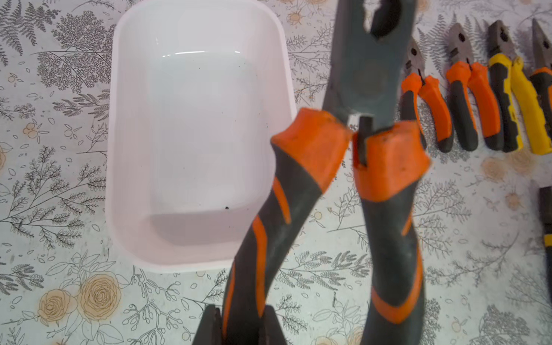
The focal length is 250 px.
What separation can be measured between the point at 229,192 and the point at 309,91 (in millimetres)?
145

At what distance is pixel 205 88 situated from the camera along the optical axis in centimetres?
27.7

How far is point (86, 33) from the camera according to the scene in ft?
0.895

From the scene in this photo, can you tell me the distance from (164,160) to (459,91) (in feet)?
1.131

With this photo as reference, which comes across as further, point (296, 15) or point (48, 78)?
point (296, 15)

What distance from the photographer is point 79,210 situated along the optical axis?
0.745ft

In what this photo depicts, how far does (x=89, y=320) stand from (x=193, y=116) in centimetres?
20.5

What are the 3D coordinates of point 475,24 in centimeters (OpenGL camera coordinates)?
(26.8, 18.8, -37.3)

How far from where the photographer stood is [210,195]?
0.250 metres

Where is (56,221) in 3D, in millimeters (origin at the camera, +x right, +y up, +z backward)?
(-214, -44, -221)

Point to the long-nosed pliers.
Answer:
[365, 94]

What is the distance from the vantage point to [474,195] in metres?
0.301

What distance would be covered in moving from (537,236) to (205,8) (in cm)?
41.5

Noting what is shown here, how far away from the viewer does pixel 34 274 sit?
0.683ft

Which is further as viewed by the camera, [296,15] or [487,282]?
[296,15]

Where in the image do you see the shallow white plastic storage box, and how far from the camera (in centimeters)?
[201, 125], 26.6 centimeters

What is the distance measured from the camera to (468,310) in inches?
10.59

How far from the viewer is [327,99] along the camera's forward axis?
6.8 centimetres
